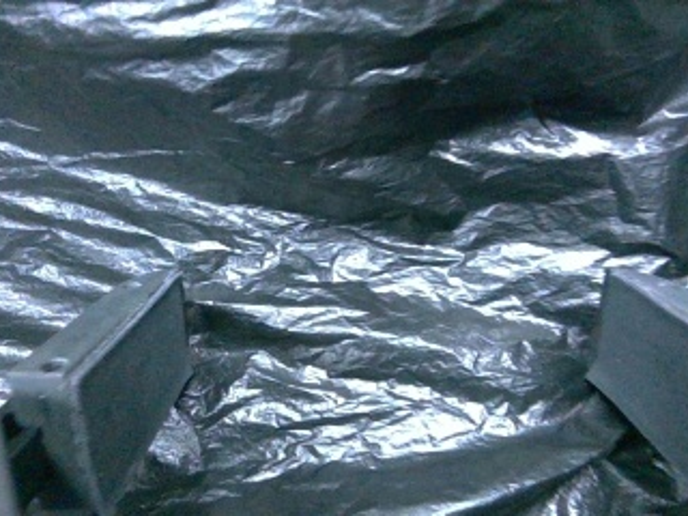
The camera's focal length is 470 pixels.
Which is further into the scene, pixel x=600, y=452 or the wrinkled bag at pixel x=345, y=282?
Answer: wrinkled bag at pixel x=345, y=282
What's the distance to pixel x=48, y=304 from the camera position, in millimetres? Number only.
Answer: 103
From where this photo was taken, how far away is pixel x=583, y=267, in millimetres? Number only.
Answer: 101
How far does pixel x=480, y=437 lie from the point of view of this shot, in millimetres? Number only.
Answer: 95
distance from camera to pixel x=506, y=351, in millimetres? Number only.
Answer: 100
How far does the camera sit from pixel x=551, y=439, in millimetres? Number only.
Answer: 92
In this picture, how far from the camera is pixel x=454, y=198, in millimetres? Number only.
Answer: 101
